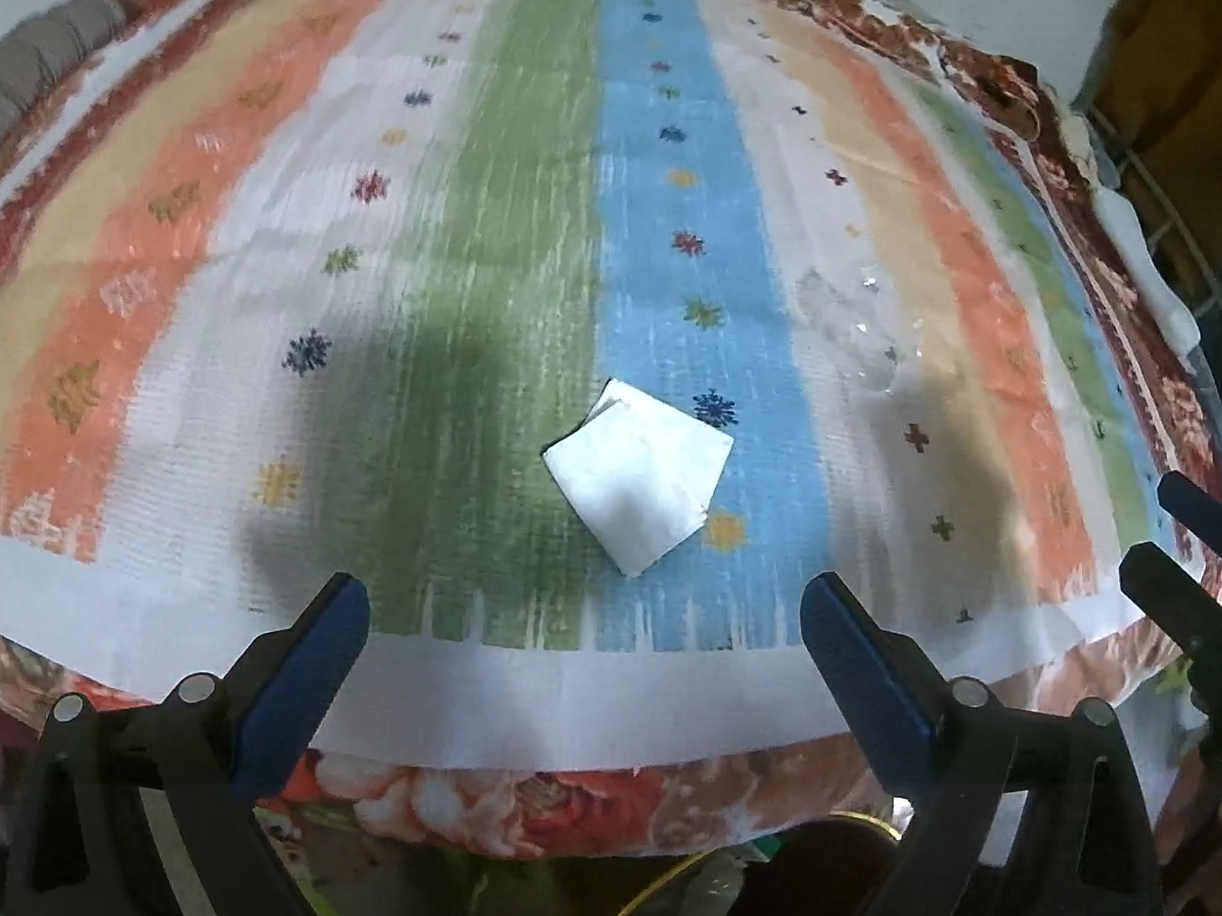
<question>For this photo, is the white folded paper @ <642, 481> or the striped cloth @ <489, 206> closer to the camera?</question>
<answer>The white folded paper</answer>
